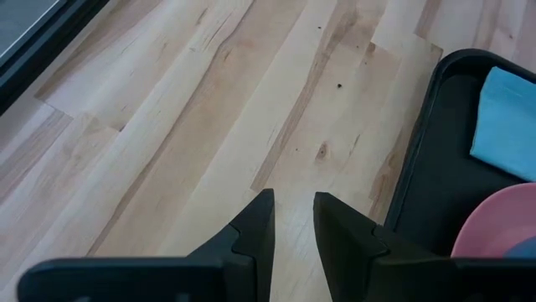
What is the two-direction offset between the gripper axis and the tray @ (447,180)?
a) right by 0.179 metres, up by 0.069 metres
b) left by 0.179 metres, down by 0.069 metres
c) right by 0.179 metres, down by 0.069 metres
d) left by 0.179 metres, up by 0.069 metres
c)
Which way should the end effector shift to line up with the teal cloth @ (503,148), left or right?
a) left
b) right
b)
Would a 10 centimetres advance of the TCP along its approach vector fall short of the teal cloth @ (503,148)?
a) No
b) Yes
b)
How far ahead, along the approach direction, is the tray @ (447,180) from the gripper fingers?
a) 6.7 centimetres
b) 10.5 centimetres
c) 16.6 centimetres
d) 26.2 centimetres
c)
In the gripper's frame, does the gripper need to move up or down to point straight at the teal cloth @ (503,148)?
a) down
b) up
a)
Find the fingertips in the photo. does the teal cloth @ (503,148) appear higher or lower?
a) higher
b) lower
a)
